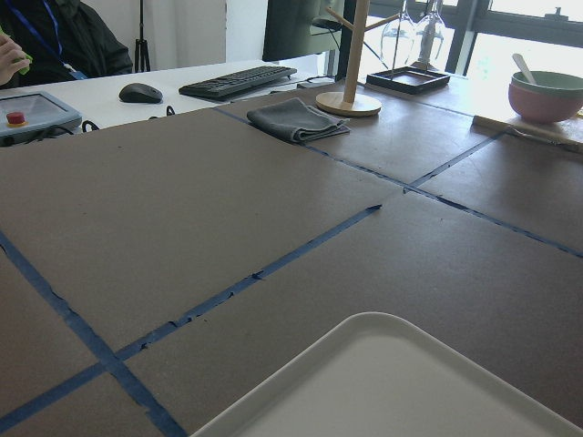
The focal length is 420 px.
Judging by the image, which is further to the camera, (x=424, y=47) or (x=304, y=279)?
(x=424, y=47)

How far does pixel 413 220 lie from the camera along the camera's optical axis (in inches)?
18.06

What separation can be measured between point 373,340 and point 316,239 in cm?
13.4

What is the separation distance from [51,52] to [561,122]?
1.346m

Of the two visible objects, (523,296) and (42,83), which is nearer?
(523,296)

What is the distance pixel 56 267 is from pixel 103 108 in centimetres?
73.5

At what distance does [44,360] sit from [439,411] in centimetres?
24.7

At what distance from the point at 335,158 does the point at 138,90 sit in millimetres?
652

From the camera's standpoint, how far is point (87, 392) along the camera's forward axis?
0.249 meters

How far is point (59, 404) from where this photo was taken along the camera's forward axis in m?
0.242

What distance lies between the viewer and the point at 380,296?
345mm

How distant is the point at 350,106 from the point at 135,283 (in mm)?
559

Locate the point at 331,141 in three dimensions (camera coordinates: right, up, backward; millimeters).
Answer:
(60, 123, -654)

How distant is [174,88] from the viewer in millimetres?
1144

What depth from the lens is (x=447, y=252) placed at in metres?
0.409

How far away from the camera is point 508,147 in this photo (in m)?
0.690

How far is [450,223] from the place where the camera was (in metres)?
0.459

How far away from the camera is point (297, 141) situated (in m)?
0.631

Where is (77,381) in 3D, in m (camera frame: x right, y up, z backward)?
(-0.129, -0.097, -0.255)

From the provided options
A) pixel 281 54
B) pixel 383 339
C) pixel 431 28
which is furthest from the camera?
pixel 431 28

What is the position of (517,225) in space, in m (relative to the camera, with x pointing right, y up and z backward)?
(0.250, -0.005, -0.468)

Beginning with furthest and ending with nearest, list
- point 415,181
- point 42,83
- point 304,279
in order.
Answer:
1. point 42,83
2. point 415,181
3. point 304,279

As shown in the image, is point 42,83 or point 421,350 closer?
point 421,350
